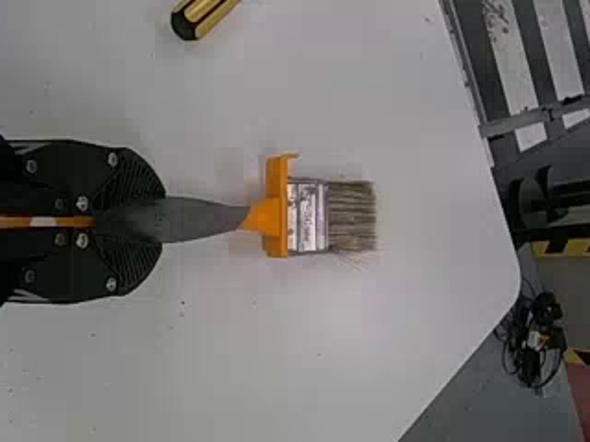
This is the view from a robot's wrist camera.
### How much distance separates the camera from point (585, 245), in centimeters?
The camera is 201.8 centimeters from point (585, 245).

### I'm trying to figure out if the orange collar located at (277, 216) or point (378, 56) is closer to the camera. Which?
the orange collar located at (277, 216)

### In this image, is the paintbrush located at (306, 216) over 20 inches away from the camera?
No

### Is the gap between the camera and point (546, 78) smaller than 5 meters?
Yes

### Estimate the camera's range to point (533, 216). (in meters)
Estimated at 2.209 meters.

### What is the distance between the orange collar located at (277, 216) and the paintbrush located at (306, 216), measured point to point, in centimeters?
About 2.5 centimeters apart.

